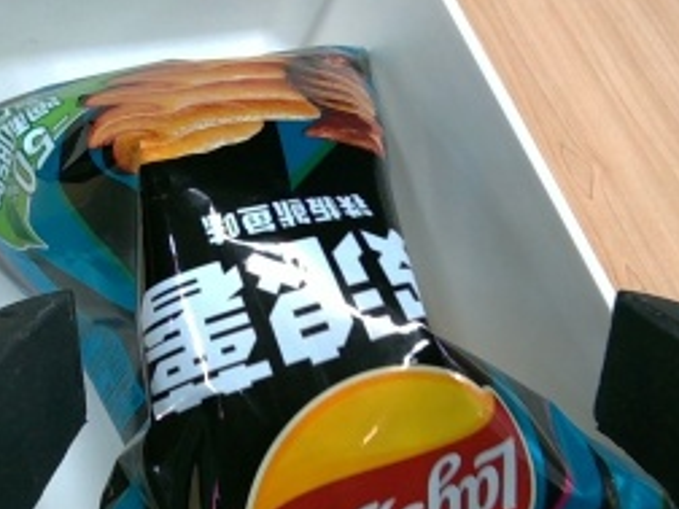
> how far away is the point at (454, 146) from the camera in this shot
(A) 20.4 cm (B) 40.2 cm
(A)
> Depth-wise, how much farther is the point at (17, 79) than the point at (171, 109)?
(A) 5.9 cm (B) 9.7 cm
(B)
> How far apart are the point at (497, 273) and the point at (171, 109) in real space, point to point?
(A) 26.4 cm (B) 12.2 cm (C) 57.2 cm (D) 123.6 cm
(B)
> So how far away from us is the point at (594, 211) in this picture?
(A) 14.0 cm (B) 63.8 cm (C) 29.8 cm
(C)
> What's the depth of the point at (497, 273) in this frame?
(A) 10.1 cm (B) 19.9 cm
(B)
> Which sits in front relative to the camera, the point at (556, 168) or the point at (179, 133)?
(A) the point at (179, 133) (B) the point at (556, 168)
(A)
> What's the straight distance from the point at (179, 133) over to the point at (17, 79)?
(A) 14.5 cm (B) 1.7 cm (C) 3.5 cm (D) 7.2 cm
(A)
